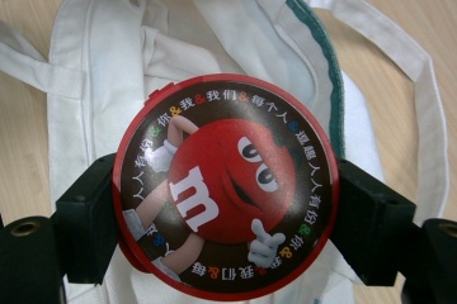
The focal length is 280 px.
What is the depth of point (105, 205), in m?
0.07
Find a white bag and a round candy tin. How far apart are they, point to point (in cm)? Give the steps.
White bag: at (131, 46), depth ≈ 24.6 cm
Round candy tin: at (226, 174), depth ≈ 6.9 cm
Offset in the image plane ≈ 11.8 cm
Depth offset = 24.6 − 6.9 = 17.7 cm
Total distance = √(offset in the image plane² + depth offset²) = √(11.8² + 17.7²) = 21.3 cm
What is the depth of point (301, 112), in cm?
7.1
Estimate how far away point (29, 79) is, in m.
0.22
